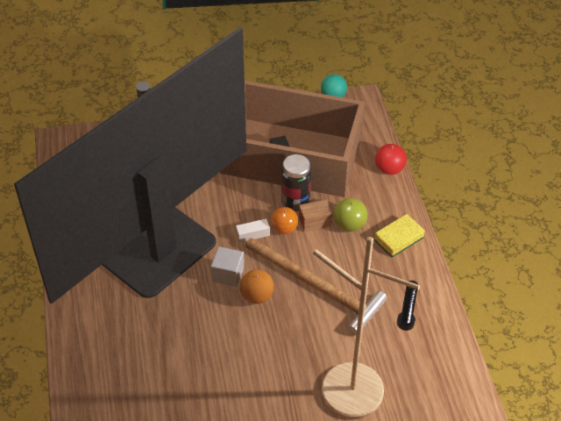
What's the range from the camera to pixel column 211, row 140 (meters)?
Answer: Looks like 2.10m.
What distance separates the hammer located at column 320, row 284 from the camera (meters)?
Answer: The hammer located at column 320, row 284 sits about 2.09m away.
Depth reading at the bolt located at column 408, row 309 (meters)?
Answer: About 1.66m from the camera.
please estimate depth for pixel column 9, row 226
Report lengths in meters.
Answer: It's roughly 3.30m from the lens.
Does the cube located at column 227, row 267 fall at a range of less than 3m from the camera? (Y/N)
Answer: Y
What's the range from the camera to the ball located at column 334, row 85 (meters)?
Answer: Estimated at 2.44m.
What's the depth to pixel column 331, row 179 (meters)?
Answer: About 2.25m.
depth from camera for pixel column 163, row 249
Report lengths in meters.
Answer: About 2.13m.
